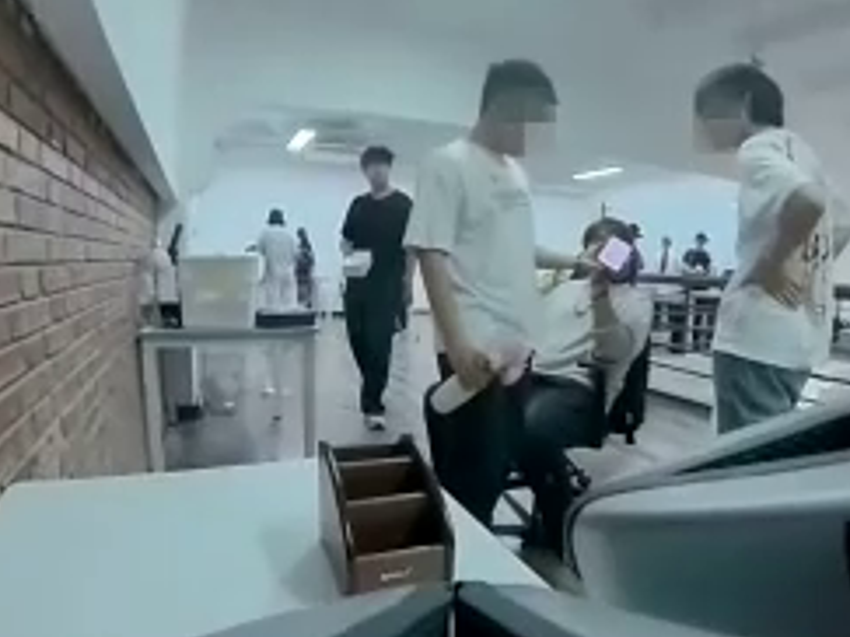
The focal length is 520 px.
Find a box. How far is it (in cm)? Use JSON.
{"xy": [383, 523], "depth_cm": 48.2}
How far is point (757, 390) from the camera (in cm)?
131.8
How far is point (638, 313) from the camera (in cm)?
209.1
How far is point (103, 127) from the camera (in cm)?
126.6
